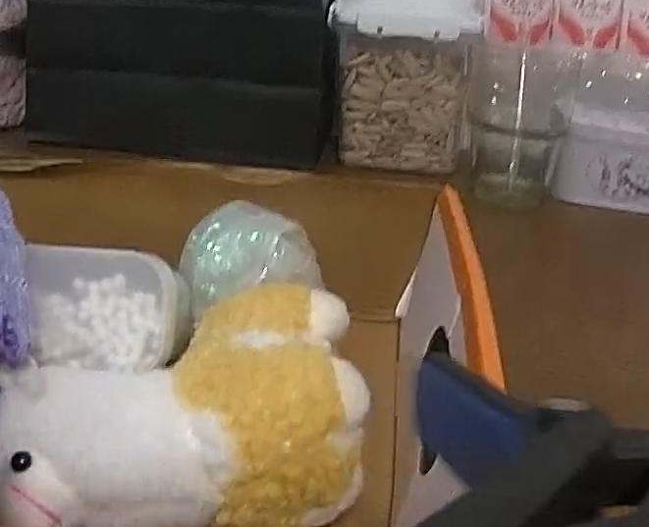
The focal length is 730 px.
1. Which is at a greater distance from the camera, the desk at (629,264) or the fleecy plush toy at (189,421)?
The desk, I'd say.
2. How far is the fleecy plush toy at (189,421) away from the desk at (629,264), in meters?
That's roughly 0.337 meters.
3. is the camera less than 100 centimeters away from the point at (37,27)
Yes.
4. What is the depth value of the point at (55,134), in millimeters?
It's 578 millimeters away.
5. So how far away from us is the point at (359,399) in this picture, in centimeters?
Around 20.6 centimeters.
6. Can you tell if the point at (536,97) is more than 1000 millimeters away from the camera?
No.
